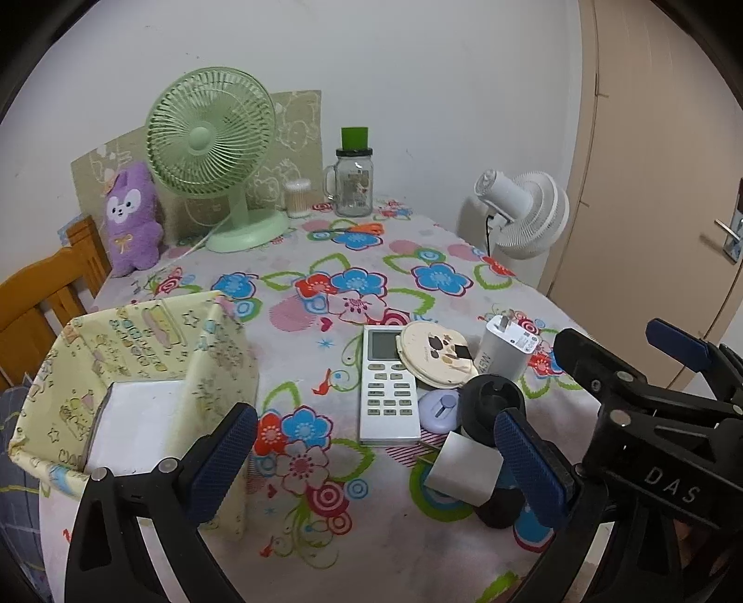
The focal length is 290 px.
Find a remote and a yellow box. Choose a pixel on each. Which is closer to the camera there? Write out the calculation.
Remote: pixel (387, 382), depth ~ 22.5 cm
Yellow box: pixel (139, 371), depth ~ 20.3 cm
Depths: 20.3 < 22.5
Closer to the camera: yellow box
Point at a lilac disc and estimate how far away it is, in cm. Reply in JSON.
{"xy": [441, 410], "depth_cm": 21.6}
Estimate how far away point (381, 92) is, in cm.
51.0
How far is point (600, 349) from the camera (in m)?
0.087
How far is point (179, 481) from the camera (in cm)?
5.8
